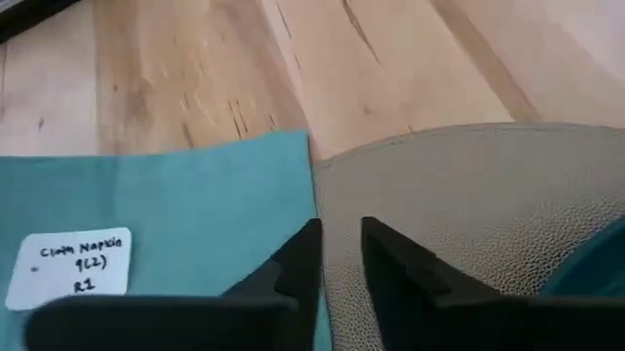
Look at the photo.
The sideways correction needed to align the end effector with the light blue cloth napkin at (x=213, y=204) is 6.4 cm to the left.
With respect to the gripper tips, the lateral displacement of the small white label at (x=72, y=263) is 14.4 cm to the left.
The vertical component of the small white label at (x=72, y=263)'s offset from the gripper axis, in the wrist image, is 4.8 cm down.
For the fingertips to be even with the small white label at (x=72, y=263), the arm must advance 4.9 cm.
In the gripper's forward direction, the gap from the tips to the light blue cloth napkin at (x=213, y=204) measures 5.5 cm.
